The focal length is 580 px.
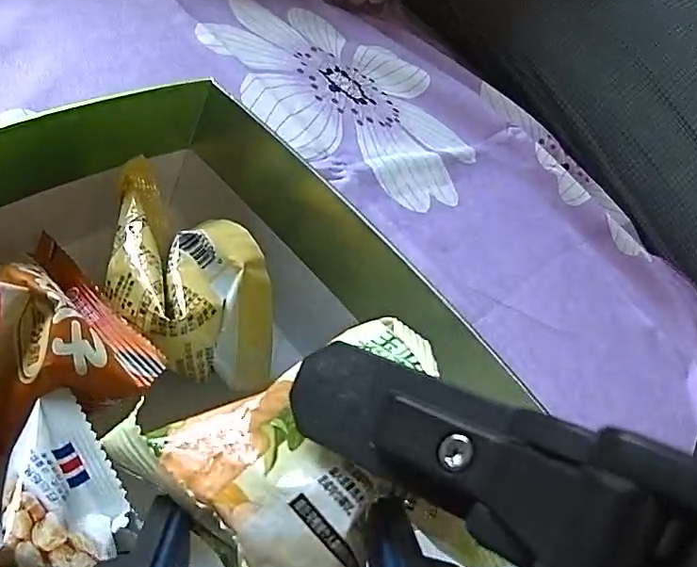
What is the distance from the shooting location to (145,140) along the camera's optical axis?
208mm

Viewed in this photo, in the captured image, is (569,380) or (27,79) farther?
(569,380)

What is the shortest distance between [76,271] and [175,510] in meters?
0.097

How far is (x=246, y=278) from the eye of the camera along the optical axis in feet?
0.615

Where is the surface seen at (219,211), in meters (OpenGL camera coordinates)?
(-0.052, 0.030, -0.233)

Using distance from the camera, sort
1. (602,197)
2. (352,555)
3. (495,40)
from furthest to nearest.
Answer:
(495,40), (602,197), (352,555)

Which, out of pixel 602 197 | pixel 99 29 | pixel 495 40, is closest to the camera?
pixel 99 29

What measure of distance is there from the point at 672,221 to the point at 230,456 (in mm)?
646

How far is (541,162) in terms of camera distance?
1.698 ft

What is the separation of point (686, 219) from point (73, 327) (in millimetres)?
656

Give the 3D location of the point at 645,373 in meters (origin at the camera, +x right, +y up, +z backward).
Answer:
(0.240, -0.063, -0.417)

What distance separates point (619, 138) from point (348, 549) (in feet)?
2.110

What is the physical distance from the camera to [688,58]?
0.589 m

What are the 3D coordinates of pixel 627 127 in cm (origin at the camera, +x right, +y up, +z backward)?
(32.8, 19.1, -60.7)

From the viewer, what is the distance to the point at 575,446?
0.062 meters

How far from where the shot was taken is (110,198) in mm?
203

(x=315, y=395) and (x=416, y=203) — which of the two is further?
(x=416, y=203)

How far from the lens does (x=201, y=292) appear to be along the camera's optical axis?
0.172m

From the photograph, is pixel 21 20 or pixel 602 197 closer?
pixel 21 20

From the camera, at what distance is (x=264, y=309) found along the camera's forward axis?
0.195m

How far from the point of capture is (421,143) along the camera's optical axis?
0.443 m

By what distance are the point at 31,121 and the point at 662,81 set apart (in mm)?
676

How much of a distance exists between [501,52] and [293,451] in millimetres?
670
